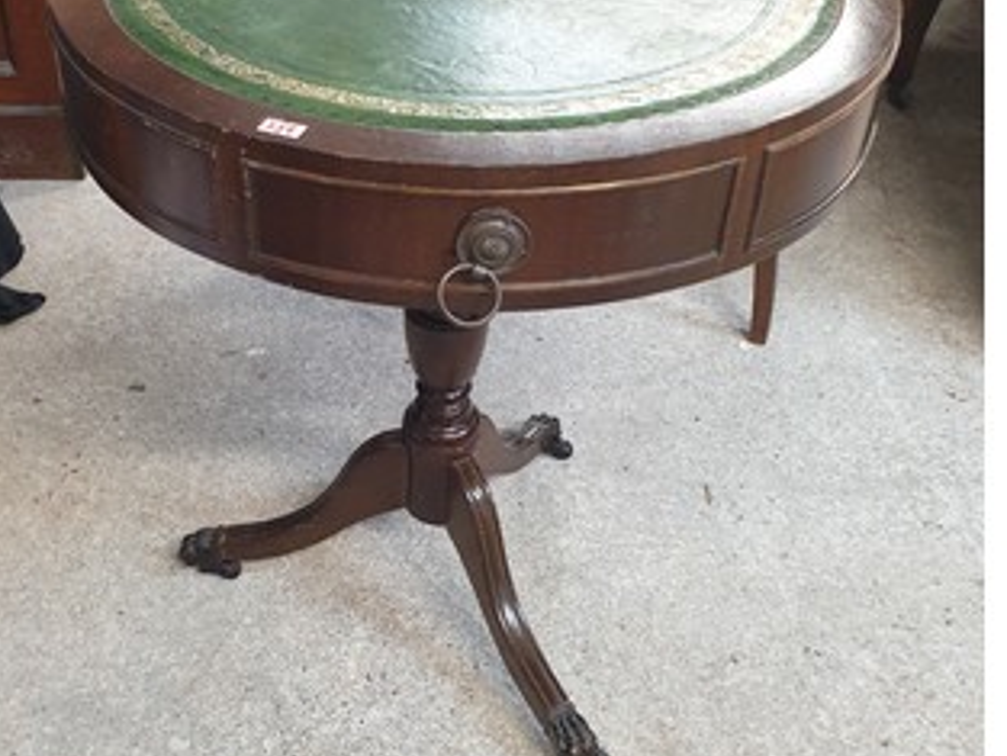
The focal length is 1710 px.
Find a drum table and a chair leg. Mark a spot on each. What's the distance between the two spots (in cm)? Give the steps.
Drum table: pixel (464, 120), depth: about 93.1 cm
Chair leg: pixel (921, 4), depth: about 186.8 cm
Difference in the image plane: about 60.5 cm
Depth difference = 186.8 - 93.1 = 93.7 cm
Straight-line distance = sqrt(difference in the image plane^2 + depth difference^2) = sqrt(60.5^2 + 93.7^2) = 111.5 cm
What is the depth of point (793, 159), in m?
0.951
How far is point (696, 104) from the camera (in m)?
0.941
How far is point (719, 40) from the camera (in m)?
0.992
